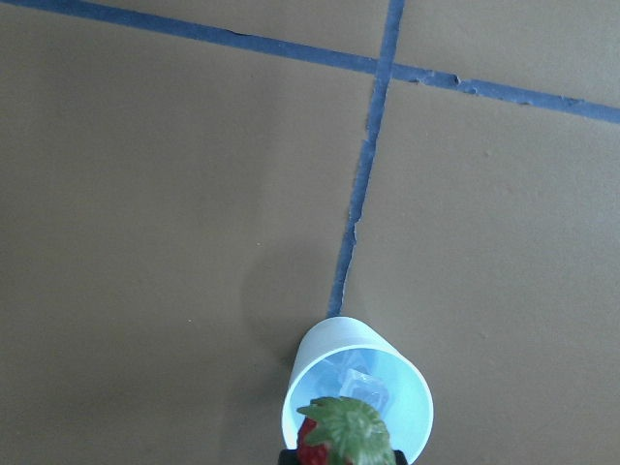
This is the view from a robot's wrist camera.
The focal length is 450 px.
**Which is nearer to the camera, would you say: the surface at [21, 156] or the surface at [316, 404]?
(A) the surface at [21, 156]
(B) the surface at [316, 404]**
B

**Check: the surface at [115, 134] nearer than 40 cm to camera?
(A) Yes
(B) No**
A

**how far away is the surface at [21, 156] from the surface at [44, 254]
(A) 3.7 cm
(B) 6.5 cm**
B

**Tell me the distance between the camera and the surface at [142, 45].
(A) 2.8 cm
(B) 28.5 cm
(C) 6.1 cm
(D) 13.2 cm**
B

**Give the 3D distance separating the surface at [142, 45] and the surface at [177, 97].
(A) 2.2 cm
(B) 1.3 cm
(C) 6.6 cm
(D) 3.8 cm**
D

